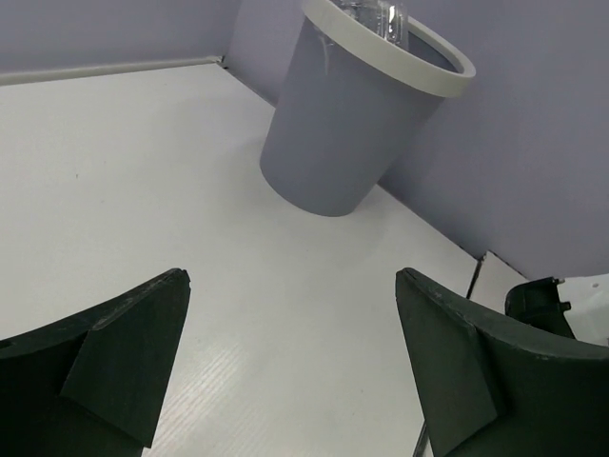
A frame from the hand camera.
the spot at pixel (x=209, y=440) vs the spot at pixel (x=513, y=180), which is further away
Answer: the spot at pixel (x=513, y=180)
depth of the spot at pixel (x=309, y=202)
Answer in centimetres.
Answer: 59 cm
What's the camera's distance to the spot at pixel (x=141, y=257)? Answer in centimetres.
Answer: 41 cm
